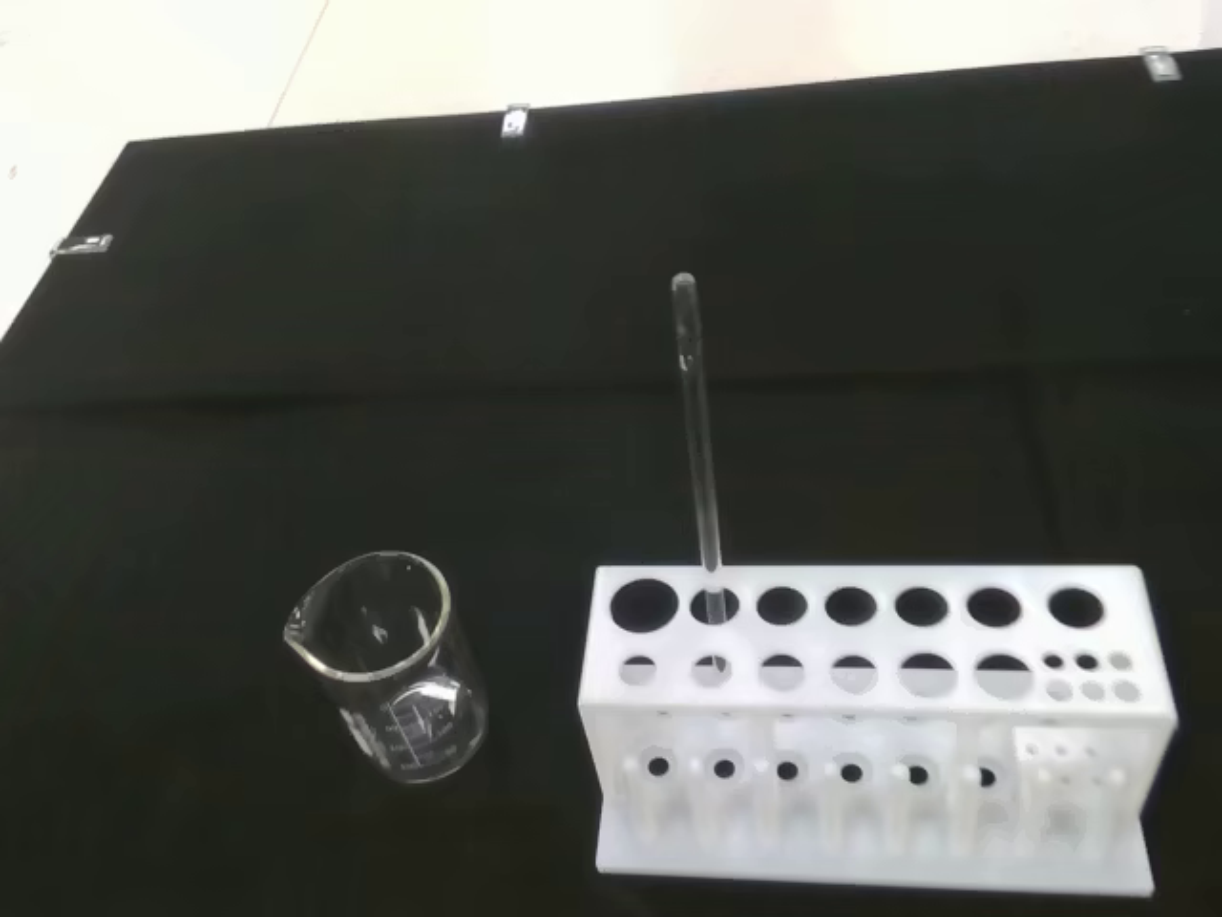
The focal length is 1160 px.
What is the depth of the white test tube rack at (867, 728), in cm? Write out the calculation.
Physical size ≈ 22.6 cm
Opposite edges: (582, 723), (1172, 731)
Apparent size = √((1172 - 582)² + (731 - 723)²) = 590 px
Depth = focal length × physical size / apparent size = 1160 × 22.6 / 590 = 44.4 cm
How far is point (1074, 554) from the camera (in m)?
0.60
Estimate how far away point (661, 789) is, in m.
0.52
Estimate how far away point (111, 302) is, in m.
0.85
